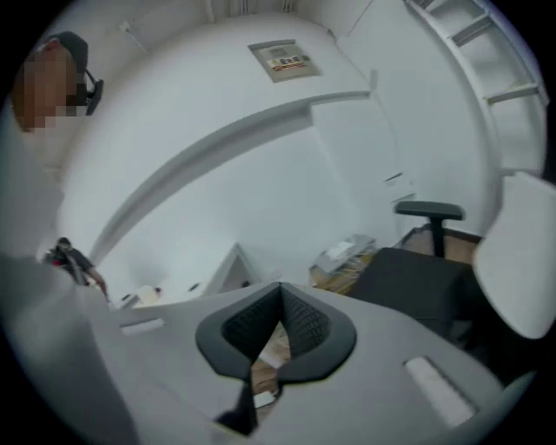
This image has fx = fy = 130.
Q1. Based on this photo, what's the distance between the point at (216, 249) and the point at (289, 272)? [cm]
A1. approx 62.1 cm

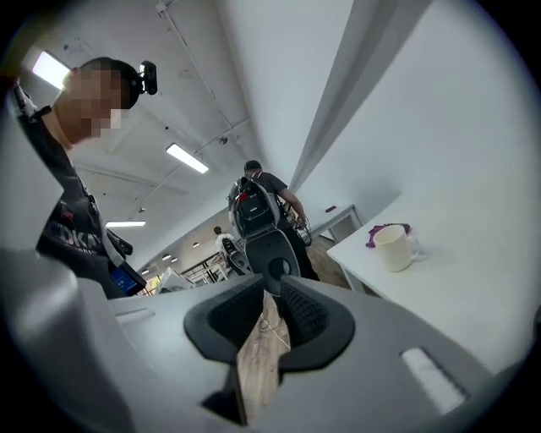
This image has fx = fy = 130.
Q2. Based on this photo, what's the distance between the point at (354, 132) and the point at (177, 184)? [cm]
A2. approx 430.0 cm

